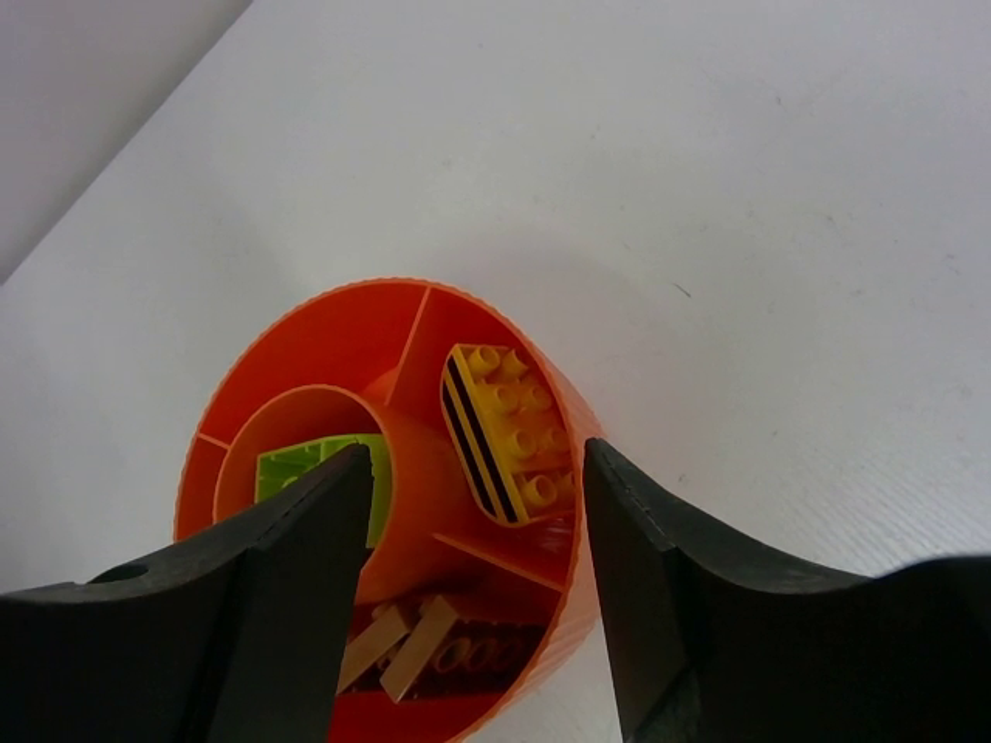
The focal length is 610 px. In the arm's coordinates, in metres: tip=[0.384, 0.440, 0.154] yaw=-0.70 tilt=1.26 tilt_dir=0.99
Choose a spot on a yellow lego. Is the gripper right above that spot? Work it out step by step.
Yellow lego: pixel (500, 410)
Going straight down, the gripper lands at: (524, 481)
Error right in the picture ≈ -0.007 m
Error up in the picture ≈ 0.022 m
Picture right, in the arm's axes = (cos(yaw), sin(yaw)) = (cos(-0.70), sin(-0.70)) = (0.765, -0.644)
Picture up, in the arm's axes = (-sin(yaw), cos(yaw)) = (0.644, 0.765)
Move = error right * picture right + error up * picture up = -0.007 * (0.765, -0.644) + 0.022 * (0.644, 0.765) = (0.009, 0.021) m
Target = tip + move = (0.384, 0.440) + (0.009, 0.021) = (0.393, 0.461) m
Distance to move = sqrt(0.009^2 + 0.021^2) = 0.023 m
Lined up (within 0.02 m)? 0.023 >= 0.02, so no
